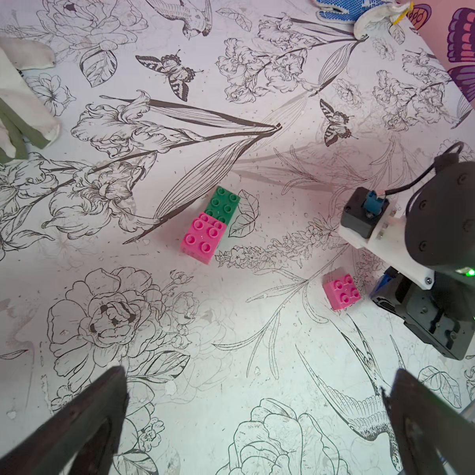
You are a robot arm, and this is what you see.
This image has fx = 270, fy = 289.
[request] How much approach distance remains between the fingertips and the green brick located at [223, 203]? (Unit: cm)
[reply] Approx. 23 cm.
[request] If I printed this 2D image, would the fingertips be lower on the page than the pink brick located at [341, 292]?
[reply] Yes.
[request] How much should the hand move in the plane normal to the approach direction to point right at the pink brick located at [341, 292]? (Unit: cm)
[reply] Move the gripper 10 cm right and 12 cm down.
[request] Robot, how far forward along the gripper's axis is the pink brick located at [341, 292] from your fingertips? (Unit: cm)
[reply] It's 19 cm.
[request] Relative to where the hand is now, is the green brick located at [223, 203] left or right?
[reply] Left, that's it.
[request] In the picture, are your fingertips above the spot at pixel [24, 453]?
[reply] Yes.
